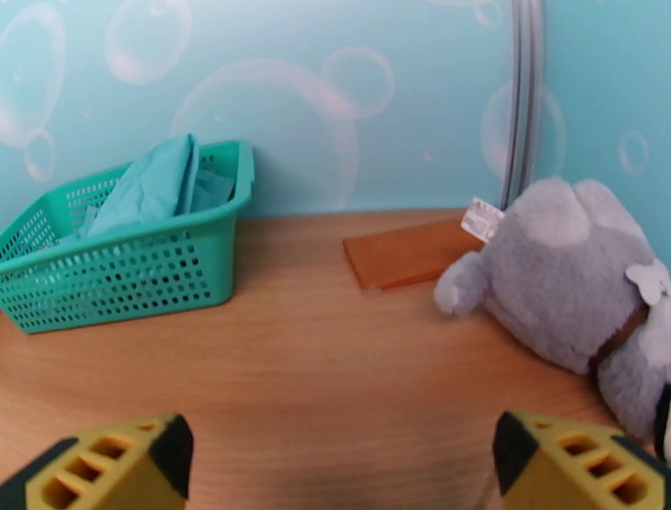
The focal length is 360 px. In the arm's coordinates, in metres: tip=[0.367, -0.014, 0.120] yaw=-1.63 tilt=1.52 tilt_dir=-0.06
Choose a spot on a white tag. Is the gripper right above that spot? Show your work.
White tag: pixel (480, 219)
Going straight down, the gripper lands: below the picture
Gap right in the picture ≈ 0.099 m
Gap up in the picture ≈ 0.175 m
Picture right, in the arm's axes = (cos(yaw), sin(yaw)) = (cos(-1.63), sin(-1.63)) = (-0.059, -0.998)
Picture up, in the arm's axes = (-sin(yaw), cos(yaw)) = (0.998, -0.059)
Move = gap right × picture right + gap up × picture up = 0.099 × (-0.059, -0.998) + 0.175 × (0.998, -0.059) = (0.169, -0.109) m
Target = tip + move = (0.367, -0.014) + (0.169, -0.109) = (0.536, -0.123) m
Distance to move = √(0.169² + (-0.109)²) = 0.201 m
Lined up (within 0.02 m)? 0.201 ≥ 0.02, so no
